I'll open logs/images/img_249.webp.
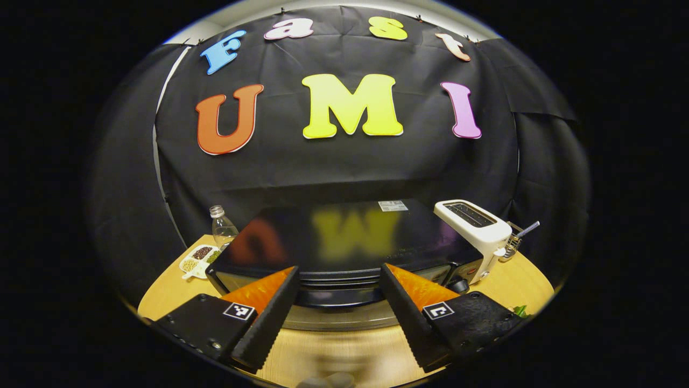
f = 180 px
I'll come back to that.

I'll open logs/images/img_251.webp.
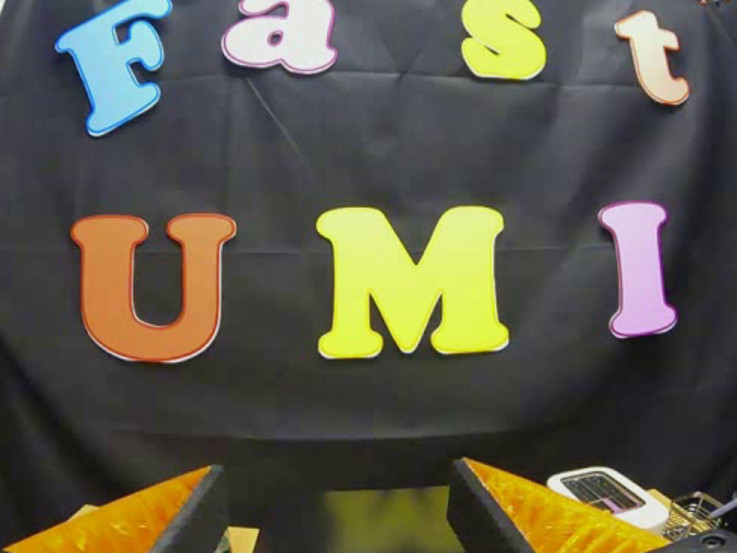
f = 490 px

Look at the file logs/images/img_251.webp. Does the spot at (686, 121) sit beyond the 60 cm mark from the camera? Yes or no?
Yes
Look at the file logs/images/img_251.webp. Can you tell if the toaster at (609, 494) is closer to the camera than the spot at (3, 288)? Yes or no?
Yes
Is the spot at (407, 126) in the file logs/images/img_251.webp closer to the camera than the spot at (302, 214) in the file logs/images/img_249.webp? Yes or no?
No
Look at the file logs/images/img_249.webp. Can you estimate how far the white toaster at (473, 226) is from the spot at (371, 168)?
Approx. 36.8 cm
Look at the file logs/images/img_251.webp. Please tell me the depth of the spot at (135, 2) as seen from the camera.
Approx. 78.5 cm
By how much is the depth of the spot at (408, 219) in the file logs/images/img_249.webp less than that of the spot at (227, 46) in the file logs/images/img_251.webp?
57.6 cm
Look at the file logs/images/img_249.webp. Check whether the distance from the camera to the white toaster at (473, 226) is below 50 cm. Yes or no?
Yes
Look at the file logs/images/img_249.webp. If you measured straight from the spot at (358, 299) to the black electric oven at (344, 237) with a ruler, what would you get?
Approx. 9.3 cm
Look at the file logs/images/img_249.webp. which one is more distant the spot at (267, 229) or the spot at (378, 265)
The spot at (267, 229)
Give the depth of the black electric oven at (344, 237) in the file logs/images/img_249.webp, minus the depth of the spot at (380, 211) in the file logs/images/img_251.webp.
-64.4 cm
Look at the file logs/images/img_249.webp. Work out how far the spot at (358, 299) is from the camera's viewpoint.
Approx. 12.7 cm
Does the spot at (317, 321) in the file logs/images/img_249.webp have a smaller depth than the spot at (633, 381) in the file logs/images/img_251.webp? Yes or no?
Yes
